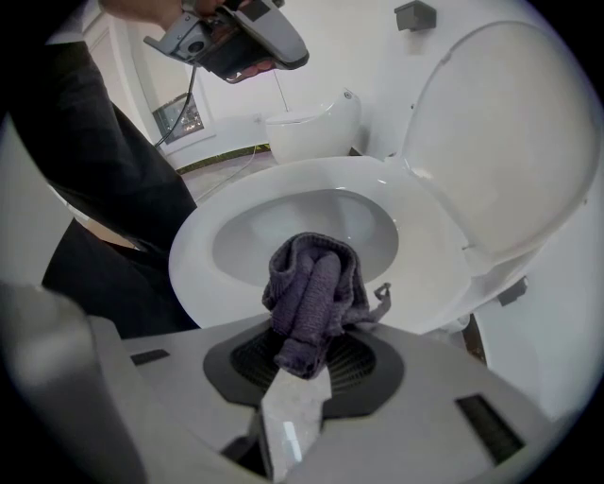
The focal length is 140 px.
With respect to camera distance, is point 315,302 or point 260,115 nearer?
point 315,302

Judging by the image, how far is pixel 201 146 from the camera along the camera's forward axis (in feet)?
4.352

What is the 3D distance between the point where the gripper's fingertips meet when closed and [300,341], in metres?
0.034

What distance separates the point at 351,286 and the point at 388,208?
0.215m

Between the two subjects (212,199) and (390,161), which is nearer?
(212,199)

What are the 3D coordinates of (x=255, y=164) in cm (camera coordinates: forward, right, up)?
(131.3, -50.7, 80.7)

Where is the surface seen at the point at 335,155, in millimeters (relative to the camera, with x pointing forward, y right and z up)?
(904, 218, 615)

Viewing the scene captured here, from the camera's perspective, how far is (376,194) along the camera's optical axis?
0.260 meters

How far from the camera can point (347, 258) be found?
0.103 metres

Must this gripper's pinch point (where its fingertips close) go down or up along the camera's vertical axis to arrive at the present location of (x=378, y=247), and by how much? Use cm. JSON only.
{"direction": "up", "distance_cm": 4.5}

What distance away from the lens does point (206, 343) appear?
52 mm

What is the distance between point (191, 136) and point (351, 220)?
7.056 feet

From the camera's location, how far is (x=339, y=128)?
0.742 metres

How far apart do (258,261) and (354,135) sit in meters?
1.059

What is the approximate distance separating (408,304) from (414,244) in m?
0.100

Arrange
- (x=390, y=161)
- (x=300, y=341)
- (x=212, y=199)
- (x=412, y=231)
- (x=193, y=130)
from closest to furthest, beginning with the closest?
(x=300, y=341), (x=412, y=231), (x=212, y=199), (x=390, y=161), (x=193, y=130)

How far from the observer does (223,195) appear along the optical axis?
25.4 centimetres

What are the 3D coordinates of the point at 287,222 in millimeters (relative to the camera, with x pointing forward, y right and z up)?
(265, -33, 37)

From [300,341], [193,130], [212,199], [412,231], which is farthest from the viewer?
[193,130]

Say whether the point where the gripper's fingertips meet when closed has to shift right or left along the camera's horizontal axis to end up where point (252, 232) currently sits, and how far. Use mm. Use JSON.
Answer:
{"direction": "left", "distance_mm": 87}

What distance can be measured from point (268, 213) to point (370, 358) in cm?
26.4

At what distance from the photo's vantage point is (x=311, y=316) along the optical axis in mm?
78

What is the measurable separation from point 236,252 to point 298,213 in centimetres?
13.6

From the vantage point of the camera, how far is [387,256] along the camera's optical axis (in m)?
0.198

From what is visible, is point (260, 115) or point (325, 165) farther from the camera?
point (260, 115)

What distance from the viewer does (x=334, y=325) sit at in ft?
0.258

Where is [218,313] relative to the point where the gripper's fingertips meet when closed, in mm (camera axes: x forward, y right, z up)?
(32, -91, -28)
